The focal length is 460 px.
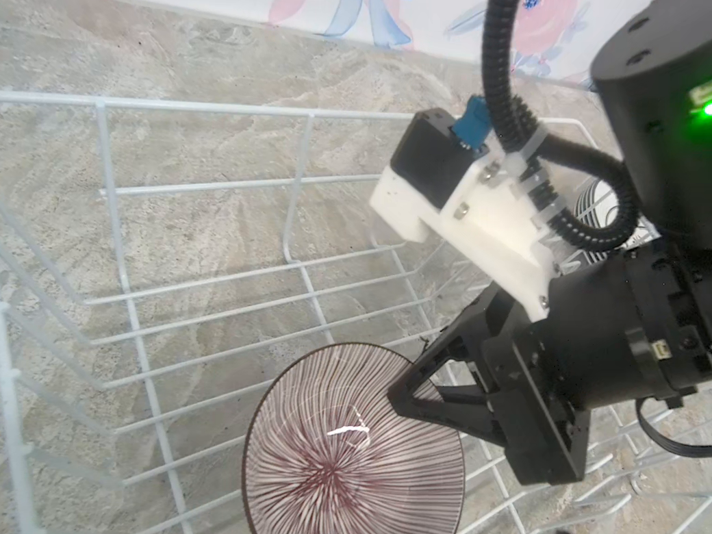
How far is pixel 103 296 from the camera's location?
0.316 m

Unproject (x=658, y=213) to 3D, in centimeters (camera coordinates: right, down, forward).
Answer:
(9.5, -1.6, 13.4)

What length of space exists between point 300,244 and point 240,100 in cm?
15.2

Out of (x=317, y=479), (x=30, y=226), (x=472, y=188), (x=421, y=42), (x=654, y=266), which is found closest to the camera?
(x=654, y=266)

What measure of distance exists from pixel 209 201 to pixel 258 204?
0.036 metres

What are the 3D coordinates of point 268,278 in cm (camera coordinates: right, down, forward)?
(-6.3, 1.0, 36.1)

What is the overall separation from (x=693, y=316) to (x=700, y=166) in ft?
0.185

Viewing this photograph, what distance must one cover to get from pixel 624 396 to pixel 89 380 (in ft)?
0.918

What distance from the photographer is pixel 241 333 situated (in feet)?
1.083

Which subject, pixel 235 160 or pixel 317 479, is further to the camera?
pixel 235 160

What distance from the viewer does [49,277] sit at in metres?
0.314

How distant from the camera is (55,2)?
1.434 ft

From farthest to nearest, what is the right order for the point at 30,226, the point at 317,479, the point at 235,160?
the point at 235,160 > the point at 30,226 > the point at 317,479

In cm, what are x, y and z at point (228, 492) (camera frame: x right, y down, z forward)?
(-7.3, 12.4, 27.5)

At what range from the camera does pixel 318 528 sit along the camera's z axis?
22.1 cm

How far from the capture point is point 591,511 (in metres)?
0.343

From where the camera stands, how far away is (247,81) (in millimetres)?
468

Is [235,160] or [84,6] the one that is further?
[84,6]

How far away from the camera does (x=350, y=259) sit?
0.397 metres

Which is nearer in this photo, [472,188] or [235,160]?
[472,188]

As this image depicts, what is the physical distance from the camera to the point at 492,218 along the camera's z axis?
18.0 centimetres

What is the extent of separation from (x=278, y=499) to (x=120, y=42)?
1.282 ft

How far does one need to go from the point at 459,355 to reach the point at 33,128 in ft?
1.113
